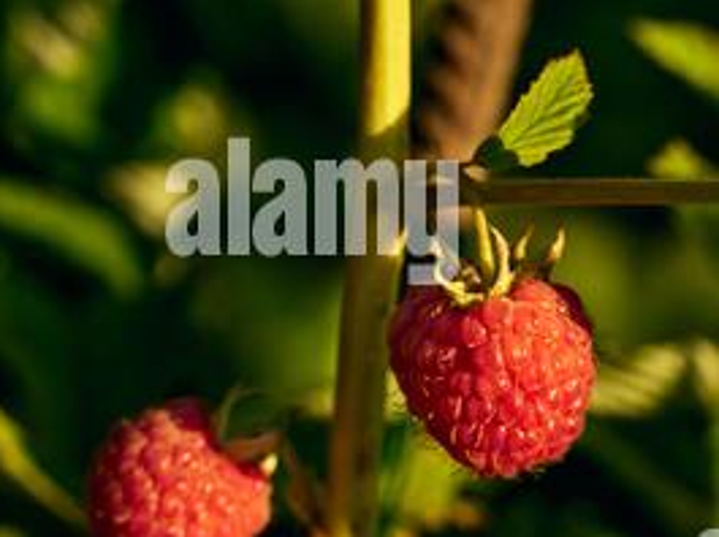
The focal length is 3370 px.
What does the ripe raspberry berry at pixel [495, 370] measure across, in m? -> about 0.021 m
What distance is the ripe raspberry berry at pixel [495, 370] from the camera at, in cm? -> about 30.9 cm
